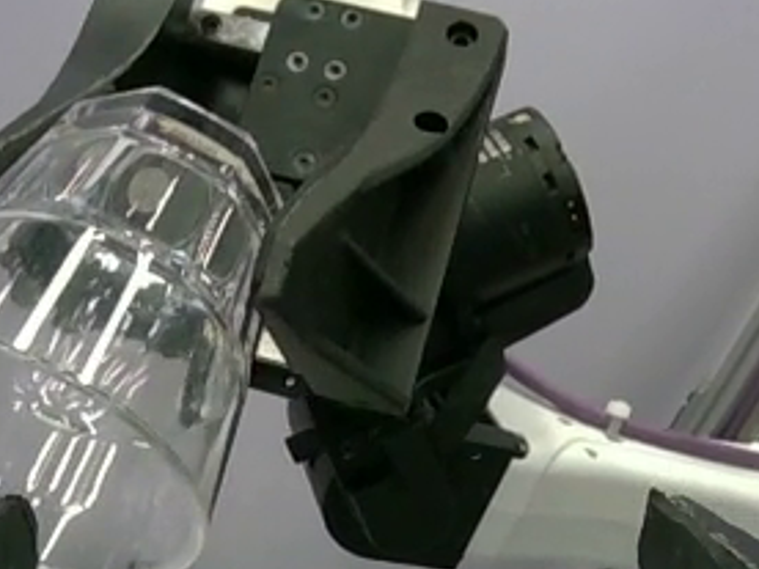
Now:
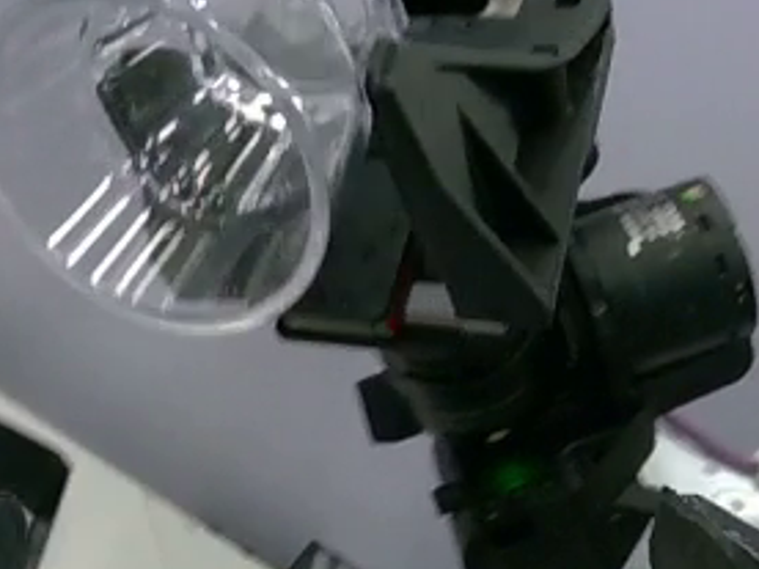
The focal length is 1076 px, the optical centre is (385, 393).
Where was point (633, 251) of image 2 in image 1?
moved
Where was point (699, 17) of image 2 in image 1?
out of view
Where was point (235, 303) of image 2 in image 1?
moved
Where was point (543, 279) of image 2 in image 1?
moved
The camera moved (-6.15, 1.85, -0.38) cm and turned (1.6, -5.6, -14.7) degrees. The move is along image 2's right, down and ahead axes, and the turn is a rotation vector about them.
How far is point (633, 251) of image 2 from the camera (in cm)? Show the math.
Match in image 1: it moved, so can't triangulate
Estimated depth ≈ 33.9 cm
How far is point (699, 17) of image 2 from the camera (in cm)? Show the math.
Match in image 1: out of view, so can't triangulate
Estimated depth ≈ 62.7 cm
